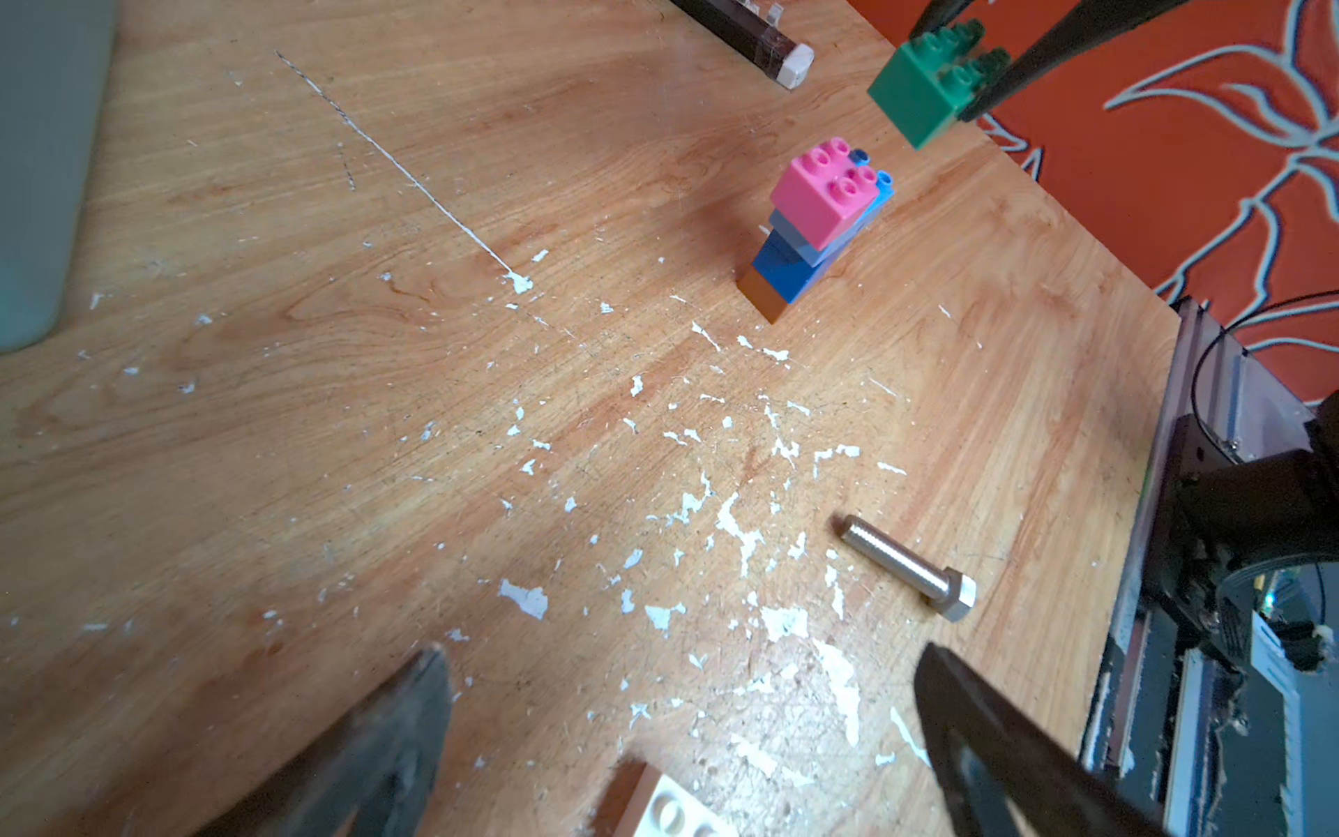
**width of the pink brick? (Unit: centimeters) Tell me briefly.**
roughly 3.9 centimeters

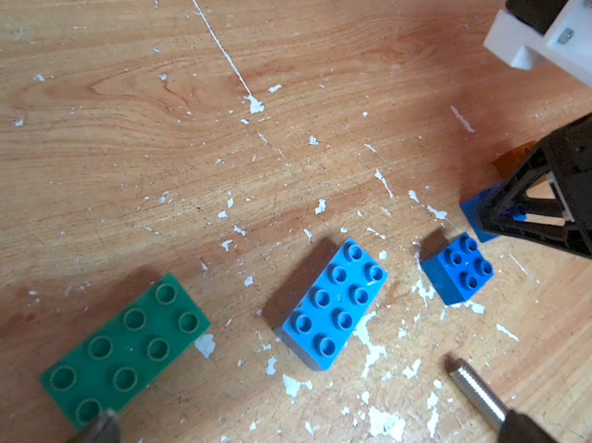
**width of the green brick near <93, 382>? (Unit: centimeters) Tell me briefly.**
roughly 3.1 centimeters

